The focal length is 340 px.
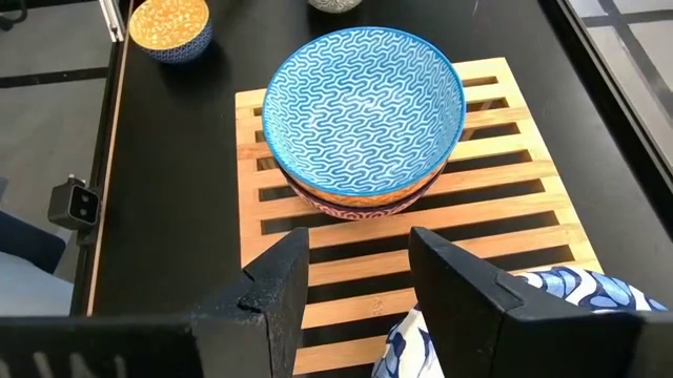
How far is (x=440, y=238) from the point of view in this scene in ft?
0.311

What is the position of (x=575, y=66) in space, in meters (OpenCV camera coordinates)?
(0.367, -0.186, 0.517)

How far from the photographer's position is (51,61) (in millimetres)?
1536

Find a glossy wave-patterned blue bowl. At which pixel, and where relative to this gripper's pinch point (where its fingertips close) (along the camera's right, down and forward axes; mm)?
(362, 105), offset (6, -72, 113)

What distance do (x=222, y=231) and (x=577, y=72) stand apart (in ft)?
1.847

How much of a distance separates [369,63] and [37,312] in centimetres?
77.8

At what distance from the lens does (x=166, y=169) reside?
1.504 feet

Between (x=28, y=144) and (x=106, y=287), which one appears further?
(x=28, y=144)

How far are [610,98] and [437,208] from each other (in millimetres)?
412

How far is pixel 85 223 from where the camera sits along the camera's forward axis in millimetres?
405

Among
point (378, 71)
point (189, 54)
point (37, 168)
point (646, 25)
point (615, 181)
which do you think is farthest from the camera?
point (646, 25)

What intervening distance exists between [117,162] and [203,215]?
15.4 cm

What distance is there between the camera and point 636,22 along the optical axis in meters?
1.672

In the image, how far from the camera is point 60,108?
4.674 feet

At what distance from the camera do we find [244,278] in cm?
7.1

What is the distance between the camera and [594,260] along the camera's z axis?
0.785ft

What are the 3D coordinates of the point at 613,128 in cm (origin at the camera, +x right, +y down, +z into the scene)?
(38.8, -8.3, 47.2)

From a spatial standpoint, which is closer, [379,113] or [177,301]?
[379,113]
